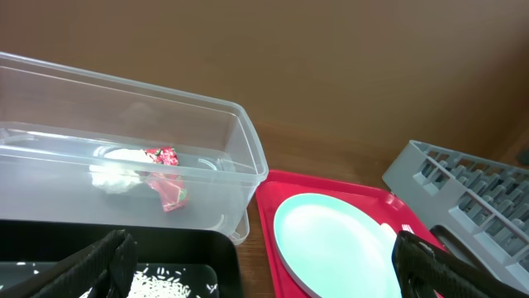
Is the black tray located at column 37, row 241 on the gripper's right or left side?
Left.
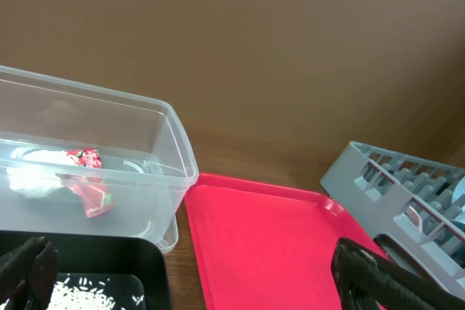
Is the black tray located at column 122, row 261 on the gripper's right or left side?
Left.
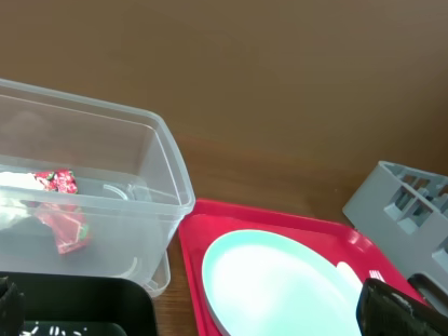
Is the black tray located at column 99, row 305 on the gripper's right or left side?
Left.
